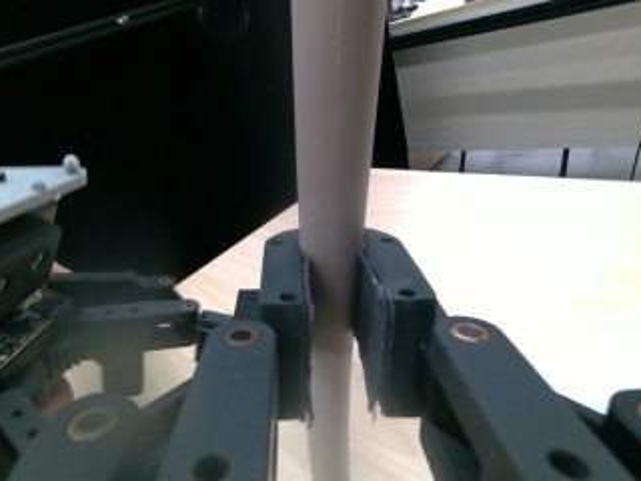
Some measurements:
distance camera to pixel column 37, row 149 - 110 cm
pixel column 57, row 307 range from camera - 17 cm
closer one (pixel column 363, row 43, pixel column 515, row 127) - pixel column 363, row 43
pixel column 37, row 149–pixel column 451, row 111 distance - 140 cm
